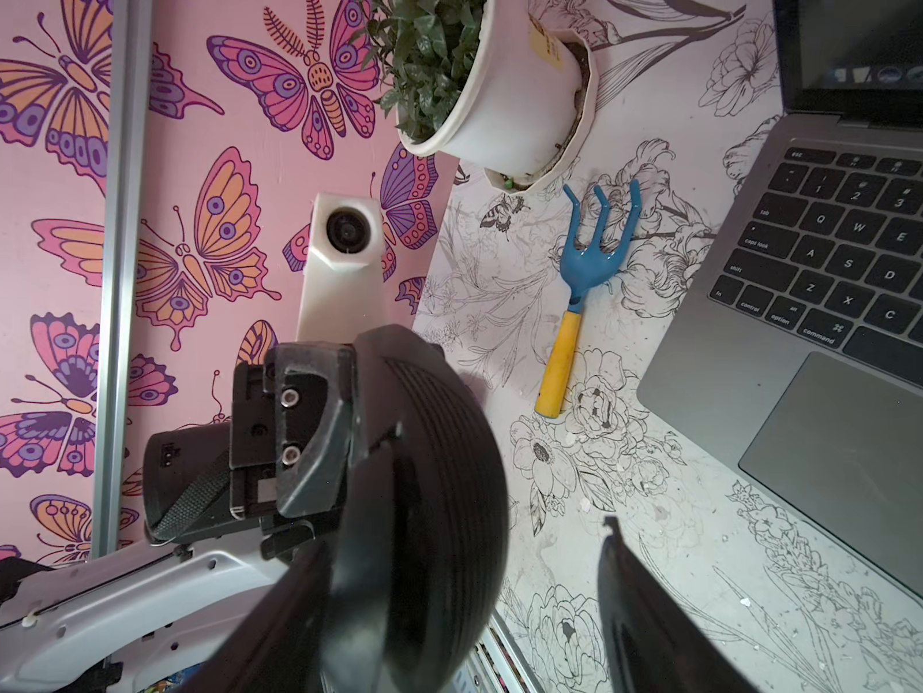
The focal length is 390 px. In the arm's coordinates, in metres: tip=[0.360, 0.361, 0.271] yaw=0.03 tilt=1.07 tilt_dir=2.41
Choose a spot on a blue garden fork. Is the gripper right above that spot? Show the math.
Blue garden fork: pixel (587, 268)
Spot straight below the gripper: (786, 476)
Gap right in the image ≈ -0.134 m
Gap up in the image ≈ 0.167 m
Image right, in the arm's axes = (cos(yaw), sin(yaw)) = (cos(0.03), sin(0.03)) = (1.000, 0.030)
Image up, in the arm's axes = (-sin(yaw), cos(yaw)) = (-0.030, 1.000)
Move = gap right · image right + gap up · image up = -0.134 · (1.000, 0.030) + 0.167 · (-0.030, 1.000) = (-0.139, 0.163) m
Goal = tip + move = (0.360, 0.361) + (-0.139, 0.163) = (0.221, 0.524) m
Length of the move = √((-0.139)² + 0.163²) = 0.214 m
Lined up (within 0.02 m)? 0.214 ≥ 0.02, so no
